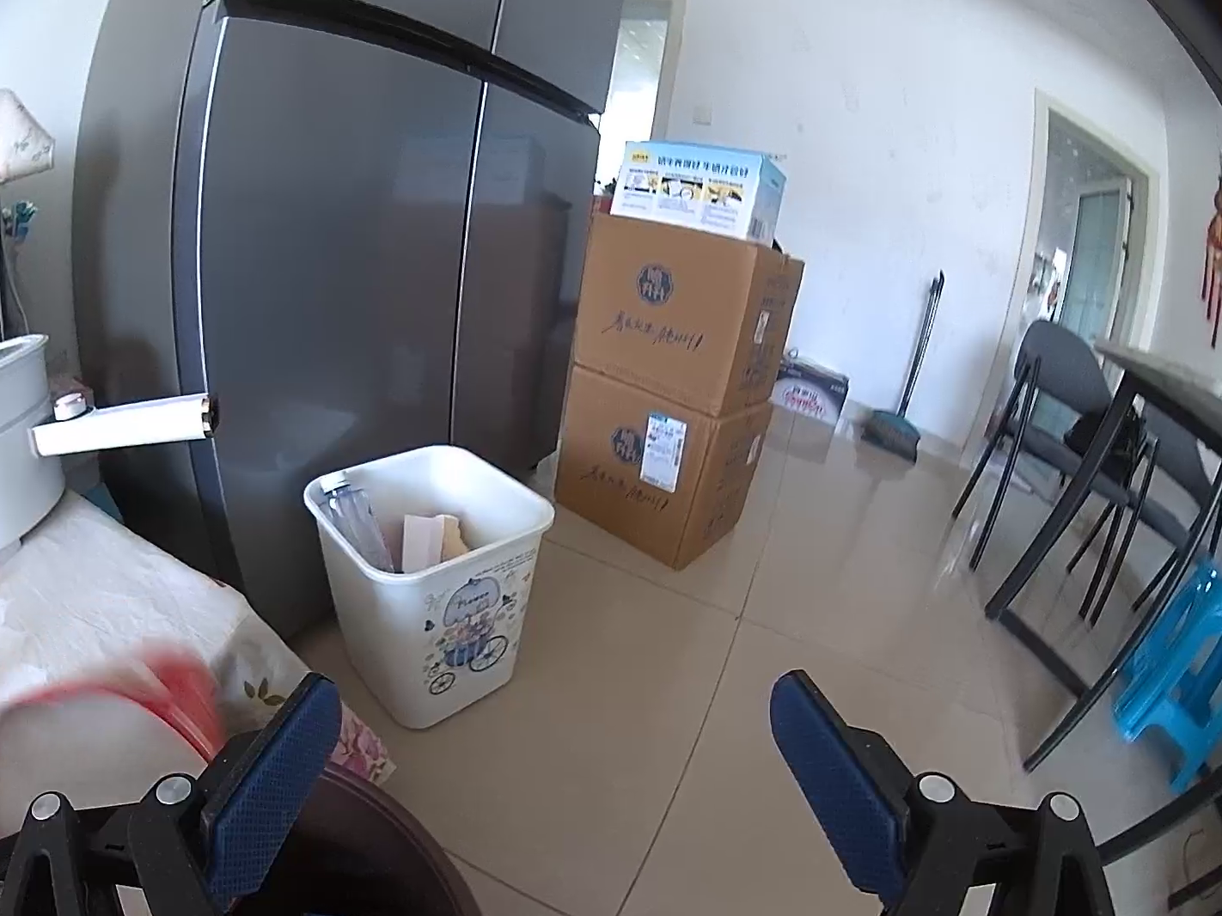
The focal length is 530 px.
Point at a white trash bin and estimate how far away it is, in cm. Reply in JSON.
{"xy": [431, 639], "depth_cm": 53.0}
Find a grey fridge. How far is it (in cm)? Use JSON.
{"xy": [332, 193], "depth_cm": 44.7}
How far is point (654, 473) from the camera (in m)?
0.955
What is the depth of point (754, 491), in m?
1.350
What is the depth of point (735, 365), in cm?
80.9
